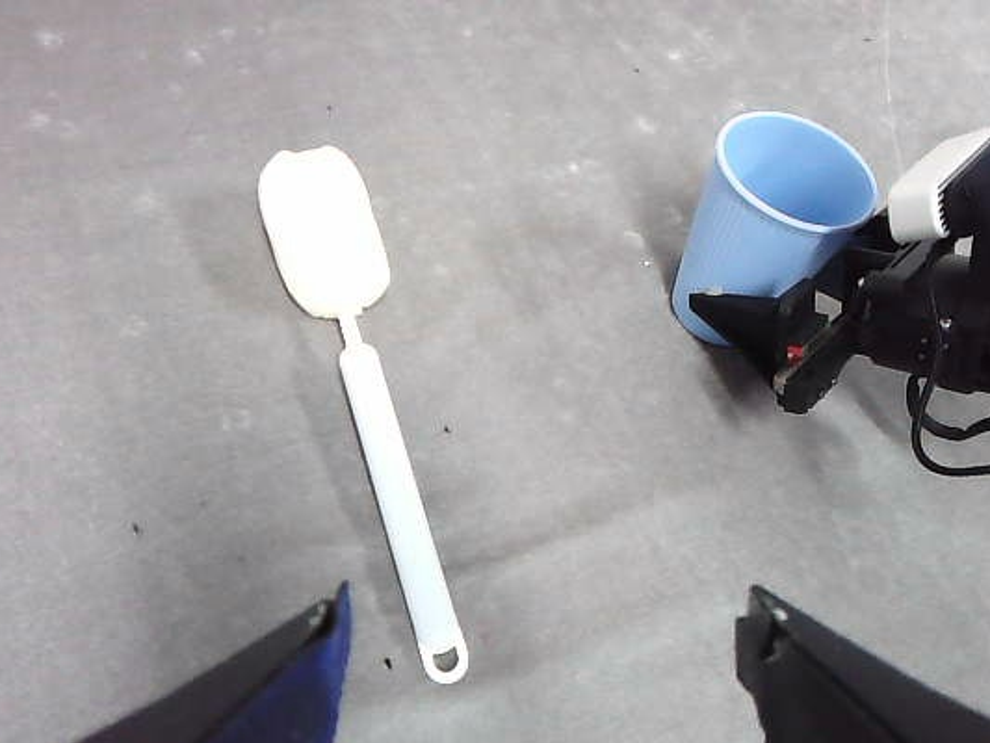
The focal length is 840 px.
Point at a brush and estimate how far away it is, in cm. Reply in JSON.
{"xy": [377, 437], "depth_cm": 38.9}
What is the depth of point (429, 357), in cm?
44.8
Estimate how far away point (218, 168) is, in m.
0.485
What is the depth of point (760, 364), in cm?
47.8
